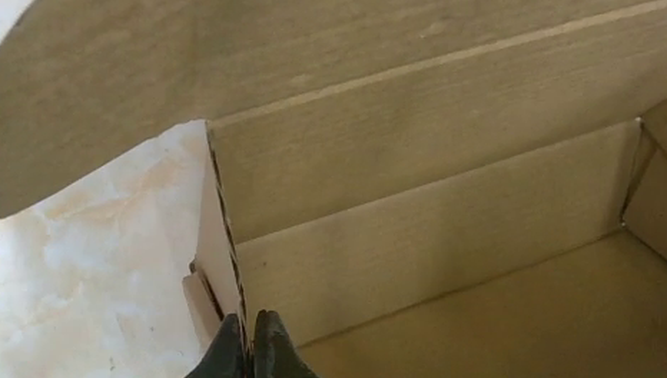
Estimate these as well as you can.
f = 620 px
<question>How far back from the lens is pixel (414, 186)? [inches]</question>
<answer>8.2 inches, roughly.</answer>
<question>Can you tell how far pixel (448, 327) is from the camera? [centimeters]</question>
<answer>Depth: 23.3 centimeters.</answer>
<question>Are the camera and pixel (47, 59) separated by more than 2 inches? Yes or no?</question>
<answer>Yes</answer>
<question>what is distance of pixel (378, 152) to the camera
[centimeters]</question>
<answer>Approximately 16.6 centimeters.</answer>
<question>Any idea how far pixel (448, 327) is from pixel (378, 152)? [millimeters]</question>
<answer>Roughly 95 millimeters in a straight line.</answer>
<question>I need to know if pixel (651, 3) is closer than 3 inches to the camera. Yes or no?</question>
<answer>No</answer>
